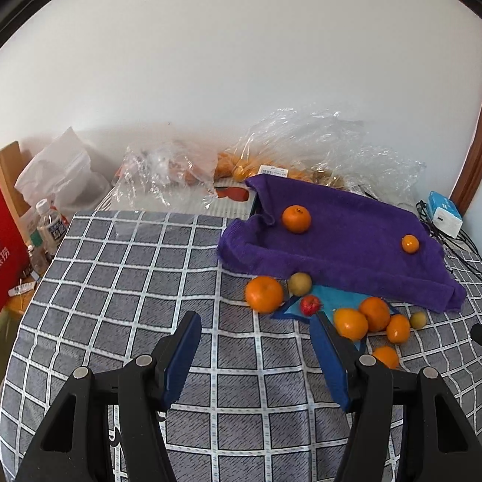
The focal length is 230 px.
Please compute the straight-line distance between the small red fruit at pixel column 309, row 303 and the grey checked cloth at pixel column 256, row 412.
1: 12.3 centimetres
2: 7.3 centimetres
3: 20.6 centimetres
1
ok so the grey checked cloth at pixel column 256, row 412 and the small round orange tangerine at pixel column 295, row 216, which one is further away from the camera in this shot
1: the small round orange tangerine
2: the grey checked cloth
1
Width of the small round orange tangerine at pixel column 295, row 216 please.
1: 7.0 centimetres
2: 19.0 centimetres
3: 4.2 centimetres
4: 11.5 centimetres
3
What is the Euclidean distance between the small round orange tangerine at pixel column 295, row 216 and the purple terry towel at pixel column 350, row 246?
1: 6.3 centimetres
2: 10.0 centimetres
2
